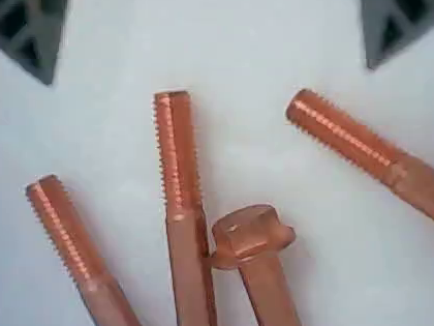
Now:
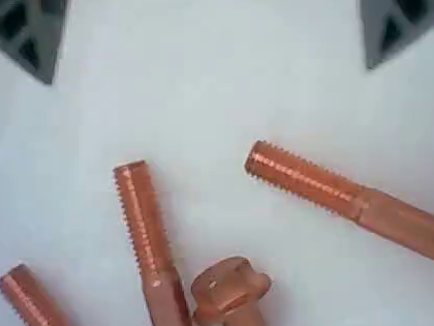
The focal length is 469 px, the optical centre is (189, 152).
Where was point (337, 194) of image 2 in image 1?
moved
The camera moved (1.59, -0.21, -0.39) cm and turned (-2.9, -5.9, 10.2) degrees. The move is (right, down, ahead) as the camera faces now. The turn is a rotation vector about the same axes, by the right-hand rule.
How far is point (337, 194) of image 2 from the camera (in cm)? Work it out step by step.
Same point in image 1: it moved, so can't triangulate
Estimated depth ≈ 4.6 cm
